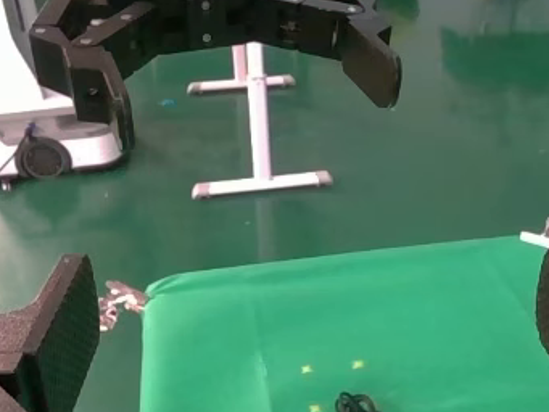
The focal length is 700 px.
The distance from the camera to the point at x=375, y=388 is 0.749 m.
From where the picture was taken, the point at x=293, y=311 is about 0.864 m away.
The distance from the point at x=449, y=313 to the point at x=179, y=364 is 0.332 m.
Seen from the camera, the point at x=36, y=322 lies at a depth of 0.120 m.
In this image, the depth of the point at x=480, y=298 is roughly 0.876 m.
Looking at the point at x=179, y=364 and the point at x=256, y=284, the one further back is the point at x=256, y=284.
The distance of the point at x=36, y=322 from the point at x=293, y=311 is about 0.755 m.
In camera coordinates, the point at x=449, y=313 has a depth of 0.854 m.
